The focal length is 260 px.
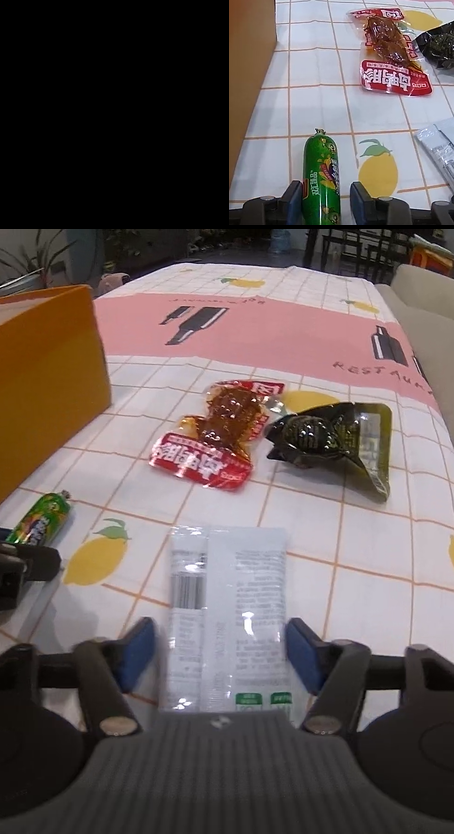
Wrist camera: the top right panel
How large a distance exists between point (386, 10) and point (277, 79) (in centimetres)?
16.0

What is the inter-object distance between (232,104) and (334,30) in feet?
0.527

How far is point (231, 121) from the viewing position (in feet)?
0.497

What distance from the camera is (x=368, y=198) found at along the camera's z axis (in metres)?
0.113

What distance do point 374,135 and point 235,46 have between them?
11.9 cm

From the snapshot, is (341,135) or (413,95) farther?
(413,95)

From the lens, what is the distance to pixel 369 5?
314 mm

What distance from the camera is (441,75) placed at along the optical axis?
24.7 cm

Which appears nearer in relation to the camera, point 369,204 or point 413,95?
point 369,204

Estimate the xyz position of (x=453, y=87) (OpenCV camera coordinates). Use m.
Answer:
(0.111, -0.025, 0.239)

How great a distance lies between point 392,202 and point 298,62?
0.172 meters

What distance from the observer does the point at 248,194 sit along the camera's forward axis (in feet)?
0.517

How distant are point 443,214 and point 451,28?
9.44 inches

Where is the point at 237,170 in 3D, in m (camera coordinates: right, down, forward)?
(-0.072, 0.040, 0.167)

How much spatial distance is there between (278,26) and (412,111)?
169 millimetres

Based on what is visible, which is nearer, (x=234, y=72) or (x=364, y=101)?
(x=234, y=72)

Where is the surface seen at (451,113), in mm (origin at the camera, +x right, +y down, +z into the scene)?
(101, 0, 219)

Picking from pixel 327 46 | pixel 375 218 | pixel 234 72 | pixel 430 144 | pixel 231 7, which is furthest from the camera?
pixel 327 46

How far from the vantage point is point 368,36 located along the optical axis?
0.257 meters

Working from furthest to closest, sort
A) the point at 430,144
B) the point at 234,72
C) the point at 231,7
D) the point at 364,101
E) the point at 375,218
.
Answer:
the point at 364,101, the point at 430,144, the point at 234,72, the point at 231,7, the point at 375,218

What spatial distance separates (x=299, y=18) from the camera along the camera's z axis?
0.281 m

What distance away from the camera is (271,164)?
17.3cm

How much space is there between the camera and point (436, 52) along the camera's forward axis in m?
0.240
